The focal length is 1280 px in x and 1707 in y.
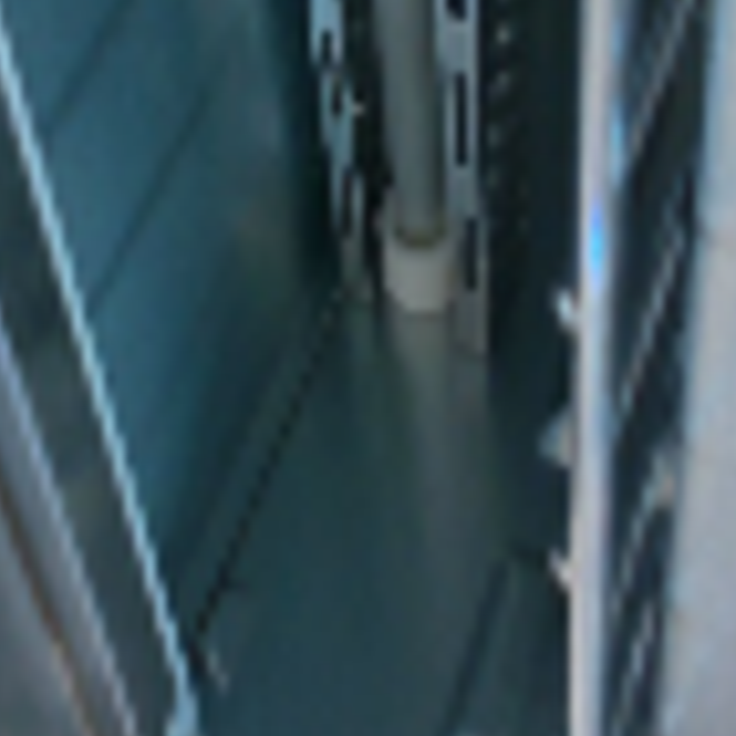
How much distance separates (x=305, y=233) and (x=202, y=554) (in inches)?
2.01

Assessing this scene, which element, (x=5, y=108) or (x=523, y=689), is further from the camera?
(x=523, y=689)

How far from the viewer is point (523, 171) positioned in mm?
241

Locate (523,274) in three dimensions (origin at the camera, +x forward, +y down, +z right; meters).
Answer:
(0.254, -0.014, 0.030)

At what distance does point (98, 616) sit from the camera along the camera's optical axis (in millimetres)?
173

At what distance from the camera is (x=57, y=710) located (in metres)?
0.18

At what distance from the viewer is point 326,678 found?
0.714 feet

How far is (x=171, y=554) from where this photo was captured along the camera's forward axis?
21.9cm

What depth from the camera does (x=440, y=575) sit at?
0.23 meters

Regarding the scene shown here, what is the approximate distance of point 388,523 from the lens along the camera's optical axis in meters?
0.23

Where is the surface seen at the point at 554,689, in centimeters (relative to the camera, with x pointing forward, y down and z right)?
(21.4, 4.0, 3.1)

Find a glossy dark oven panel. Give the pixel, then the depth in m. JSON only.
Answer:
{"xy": [139, 285], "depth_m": 0.193}

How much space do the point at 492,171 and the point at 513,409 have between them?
0.04 m

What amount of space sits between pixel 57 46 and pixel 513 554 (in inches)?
4.22

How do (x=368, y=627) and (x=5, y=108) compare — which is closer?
(x=5, y=108)

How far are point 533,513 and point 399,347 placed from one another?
3.7cm

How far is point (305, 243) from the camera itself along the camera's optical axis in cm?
24.6

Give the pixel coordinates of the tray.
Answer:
[606,388]
